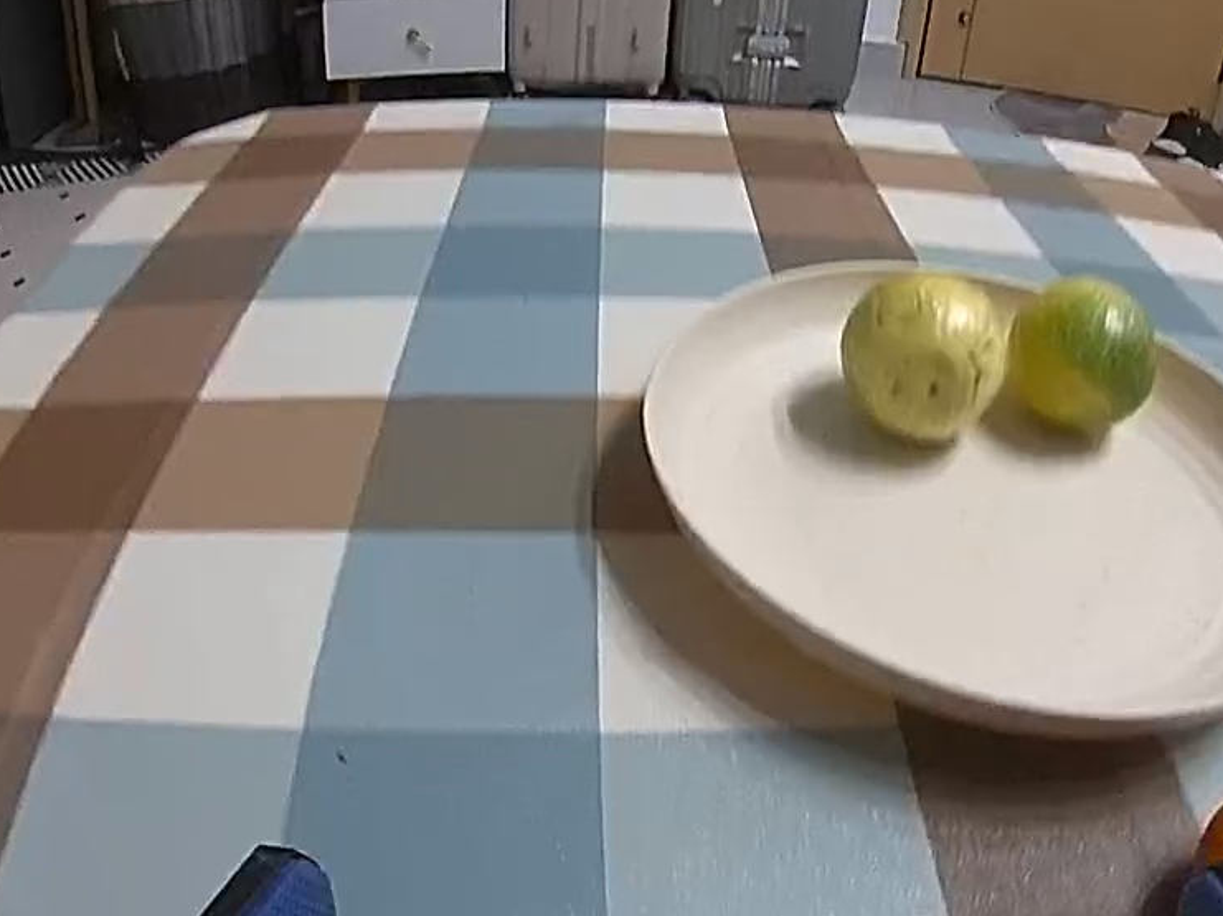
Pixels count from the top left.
Prompt: Suppose you stand behind the camera facing the same way. Which shoulder, right or left, is the yellow fruit at (925,357) closer to? Return JSON.
Response: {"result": "right"}

Prompt: After turning this image 90 degrees to the right, is the yellow fruit at (925,357) in the top or bottom half? Return JSON.
Response: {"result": "bottom"}

